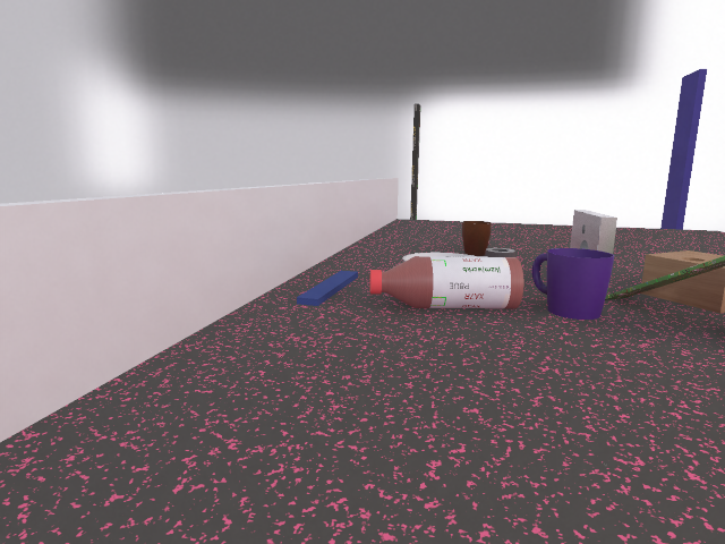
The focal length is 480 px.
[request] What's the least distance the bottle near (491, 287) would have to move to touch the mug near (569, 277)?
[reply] 3.3 cm
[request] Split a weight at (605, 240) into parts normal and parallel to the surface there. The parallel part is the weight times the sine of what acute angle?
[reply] 90 degrees
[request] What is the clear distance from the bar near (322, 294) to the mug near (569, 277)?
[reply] 25.7 cm
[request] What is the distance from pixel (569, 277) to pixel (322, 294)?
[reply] 29.7 cm
